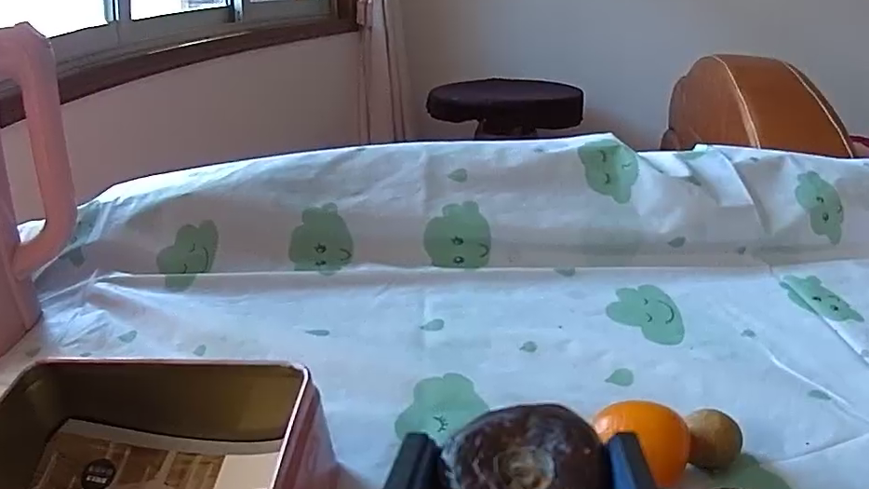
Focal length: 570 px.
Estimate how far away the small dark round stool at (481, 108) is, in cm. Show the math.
Actual size ≈ 56.2 cm
Edge pixels: (427, 108), (581, 108)
Size in the image = 581 − 427 = 154 px
Depth = focal length × actual size / size in the image = 570 × 56.2 / 154 = 208.0 cm
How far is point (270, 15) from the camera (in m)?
1.629
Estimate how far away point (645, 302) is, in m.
0.339
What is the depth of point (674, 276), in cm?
36.9
